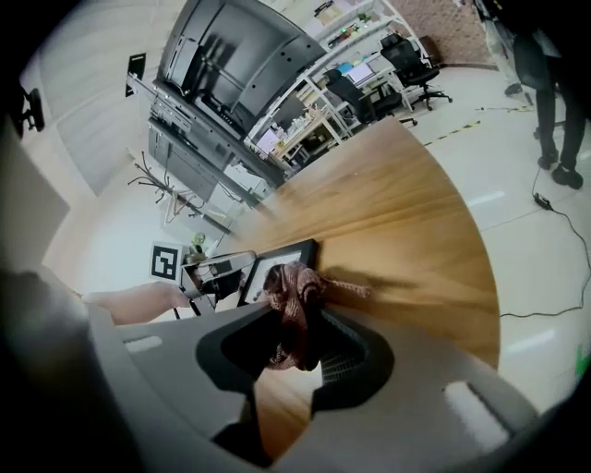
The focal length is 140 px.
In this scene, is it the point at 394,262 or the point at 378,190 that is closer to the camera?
the point at 394,262

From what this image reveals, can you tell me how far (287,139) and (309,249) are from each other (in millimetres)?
2518

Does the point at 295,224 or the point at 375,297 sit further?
the point at 295,224

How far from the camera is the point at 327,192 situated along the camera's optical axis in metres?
0.253

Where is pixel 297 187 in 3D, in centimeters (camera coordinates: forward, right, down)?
(39.3, 0.0, -14.0)

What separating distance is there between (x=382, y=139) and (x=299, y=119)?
2.531 m

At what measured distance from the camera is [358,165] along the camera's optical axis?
0.224 meters

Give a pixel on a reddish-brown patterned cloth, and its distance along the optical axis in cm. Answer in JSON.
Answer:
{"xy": [291, 305], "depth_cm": 9.1}

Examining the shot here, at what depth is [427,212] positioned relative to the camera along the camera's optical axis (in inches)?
3.92

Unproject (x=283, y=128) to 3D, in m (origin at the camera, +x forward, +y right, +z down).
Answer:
(2.365, -0.291, -2.108)

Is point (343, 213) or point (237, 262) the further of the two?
point (237, 262)

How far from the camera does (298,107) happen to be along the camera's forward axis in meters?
1.965

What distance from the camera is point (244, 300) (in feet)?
0.740

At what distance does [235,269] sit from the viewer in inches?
9.30

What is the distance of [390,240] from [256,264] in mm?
236

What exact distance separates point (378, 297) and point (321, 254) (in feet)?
0.285

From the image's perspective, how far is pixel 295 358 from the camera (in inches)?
3.07

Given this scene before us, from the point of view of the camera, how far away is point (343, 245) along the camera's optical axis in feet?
0.513
